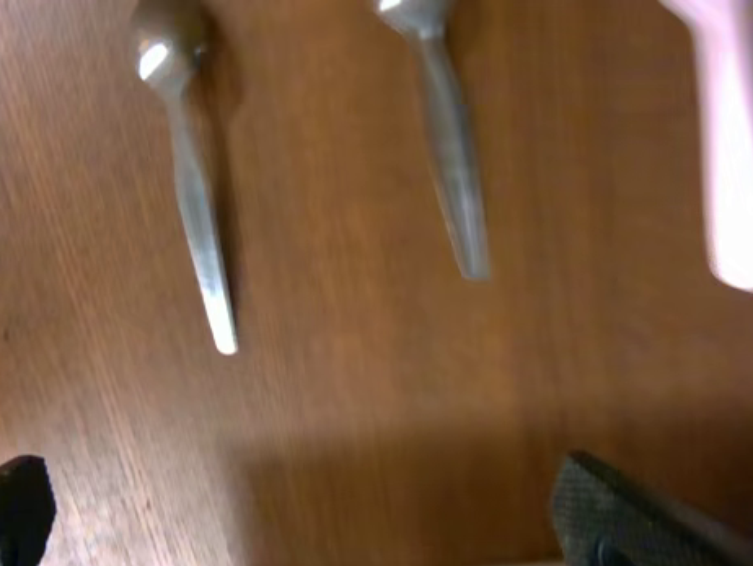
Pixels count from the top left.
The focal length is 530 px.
Left of the end effector or right of it, where's the handle at pixel x=191, y=181?
=> Left
What's the hand-relative offset to the spoon at pixel x=168, y=23?
=> Left: 0.046 meters; up: 0.076 meters; forward: 0.130 meters
The handle at pixel x=191, y=181: how far in front of the fingers, along the direction the hand points?
=> 0.127 meters
